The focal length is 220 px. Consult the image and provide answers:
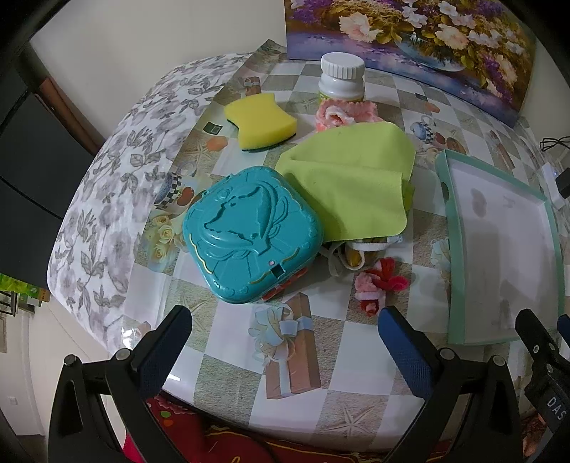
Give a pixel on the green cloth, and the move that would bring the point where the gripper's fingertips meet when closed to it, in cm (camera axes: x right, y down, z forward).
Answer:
[356,181], offset (4.7, -7.5, 0.1)

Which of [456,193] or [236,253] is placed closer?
[236,253]

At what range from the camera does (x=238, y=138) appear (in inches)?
9.36

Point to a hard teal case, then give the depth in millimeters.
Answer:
[249,235], 129 millimeters

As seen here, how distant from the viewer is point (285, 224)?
13.1 centimetres

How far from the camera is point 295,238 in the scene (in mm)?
128

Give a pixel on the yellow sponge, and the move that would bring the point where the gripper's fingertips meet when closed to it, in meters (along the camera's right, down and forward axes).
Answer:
(258, 123), offset (-0.031, -0.186, 0.110)

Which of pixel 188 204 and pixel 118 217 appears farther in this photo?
pixel 118 217

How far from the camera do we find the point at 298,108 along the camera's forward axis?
287 millimetres

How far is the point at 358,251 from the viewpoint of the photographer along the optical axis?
0.17 metres

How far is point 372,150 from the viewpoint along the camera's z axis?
0.14 meters

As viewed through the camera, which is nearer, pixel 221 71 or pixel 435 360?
pixel 435 360

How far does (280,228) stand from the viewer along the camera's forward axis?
13.0 centimetres

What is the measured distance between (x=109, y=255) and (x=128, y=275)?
0.06 m

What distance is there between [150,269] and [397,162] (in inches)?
10.40

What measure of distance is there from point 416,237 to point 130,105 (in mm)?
1097

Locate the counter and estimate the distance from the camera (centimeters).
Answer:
[228,388], 17.3 centimeters

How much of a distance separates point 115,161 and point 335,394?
50.4 centimetres

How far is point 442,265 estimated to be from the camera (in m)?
0.19

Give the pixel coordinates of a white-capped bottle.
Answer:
(342, 80)

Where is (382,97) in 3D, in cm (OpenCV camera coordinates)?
(16.8, -25.1, 28.3)

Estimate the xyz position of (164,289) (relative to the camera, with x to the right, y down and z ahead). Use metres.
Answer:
(-0.133, 0.049, 0.213)
